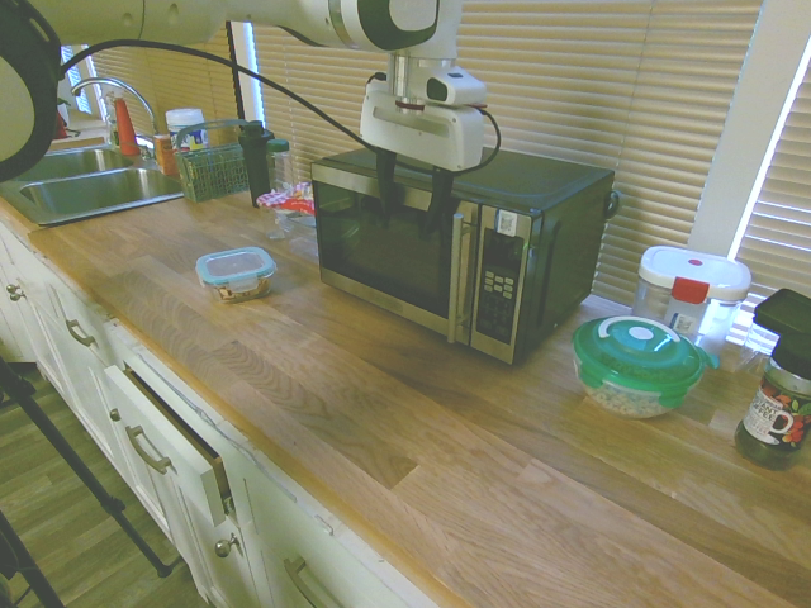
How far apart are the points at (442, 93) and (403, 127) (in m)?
0.095
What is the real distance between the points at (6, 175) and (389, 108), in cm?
47.4
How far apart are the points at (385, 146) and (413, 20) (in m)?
0.195
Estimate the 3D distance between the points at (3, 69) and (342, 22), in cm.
33.8
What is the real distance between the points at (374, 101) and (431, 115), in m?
0.108
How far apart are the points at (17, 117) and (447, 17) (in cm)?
45.4
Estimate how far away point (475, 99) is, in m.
0.598
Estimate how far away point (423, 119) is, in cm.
64.1
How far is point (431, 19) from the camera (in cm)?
54.5
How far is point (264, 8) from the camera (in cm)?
53.6
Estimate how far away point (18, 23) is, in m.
0.285
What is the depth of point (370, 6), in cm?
50.0
